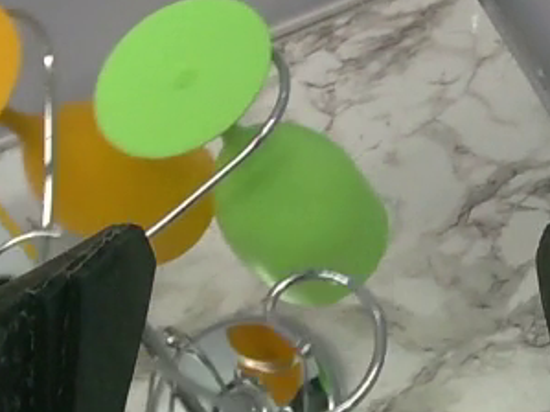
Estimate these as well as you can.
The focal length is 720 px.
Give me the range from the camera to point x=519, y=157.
approx. 23.4 in
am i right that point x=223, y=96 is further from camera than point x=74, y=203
nope
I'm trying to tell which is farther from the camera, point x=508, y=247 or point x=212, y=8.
point x=508, y=247
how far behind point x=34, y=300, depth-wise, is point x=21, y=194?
approx. 22.7 in
